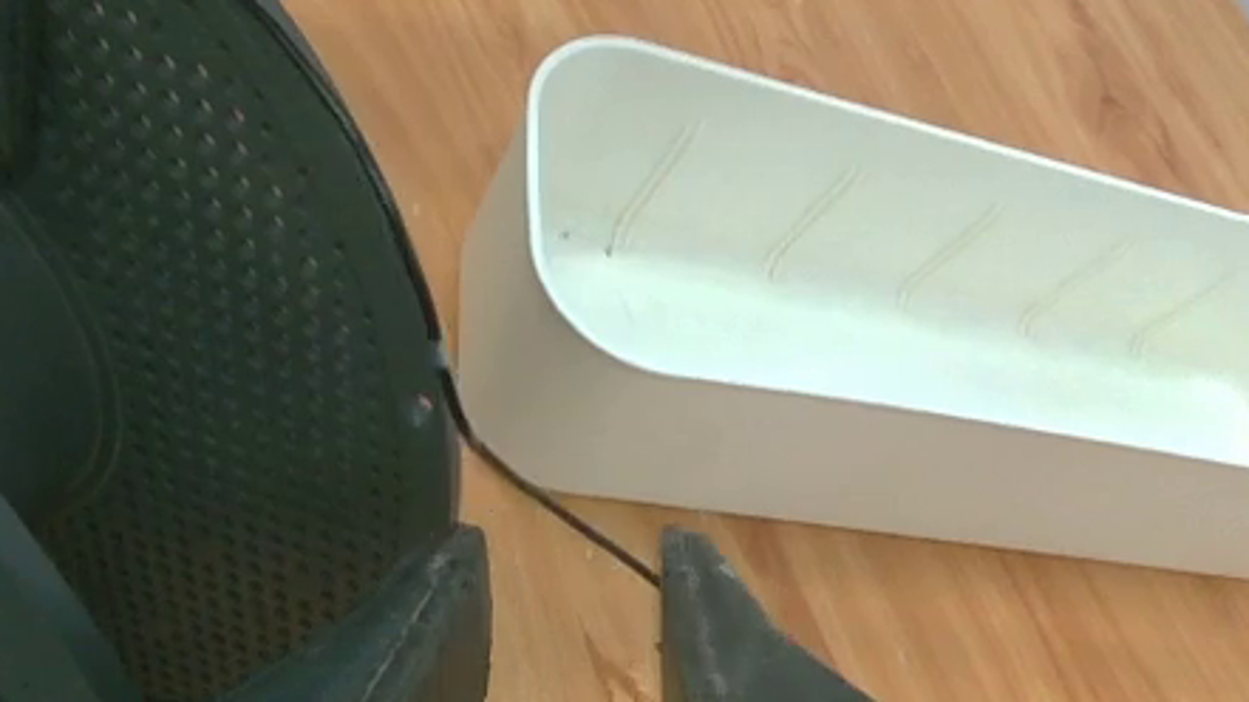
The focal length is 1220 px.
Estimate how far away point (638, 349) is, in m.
0.379
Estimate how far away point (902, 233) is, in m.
0.400
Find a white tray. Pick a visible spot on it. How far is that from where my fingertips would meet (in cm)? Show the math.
Where the fingertips would meet: at (567, 559), depth ~ 14.9 cm
White tray: at (842, 318), depth ~ 42.0 cm
Forward = object depth - fingertip depth = 42.0 - 14.9 = 27.1 cm
Right of the fingertips ~ 8.4 cm
Down from the fingertips ~ -5.0 cm
Distance = sqrt(forward**2 + right**2 + down**2) = sqrt(27.1**2 + 8.4**2 + (-5.0)**2) = 28.8 cm
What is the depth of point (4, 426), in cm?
16.7
